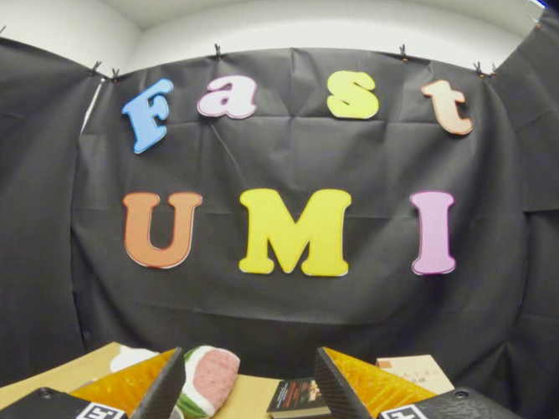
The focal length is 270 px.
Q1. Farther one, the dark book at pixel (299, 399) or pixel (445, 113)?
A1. It would be pixel (445, 113).

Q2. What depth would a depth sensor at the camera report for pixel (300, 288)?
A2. 81.1 cm, roughly.

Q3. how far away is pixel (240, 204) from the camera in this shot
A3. Roughly 88.2 cm.

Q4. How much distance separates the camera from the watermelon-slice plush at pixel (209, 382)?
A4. Roughly 47.3 cm.

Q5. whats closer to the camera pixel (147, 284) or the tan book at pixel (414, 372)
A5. Going with the tan book at pixel (414, 372).

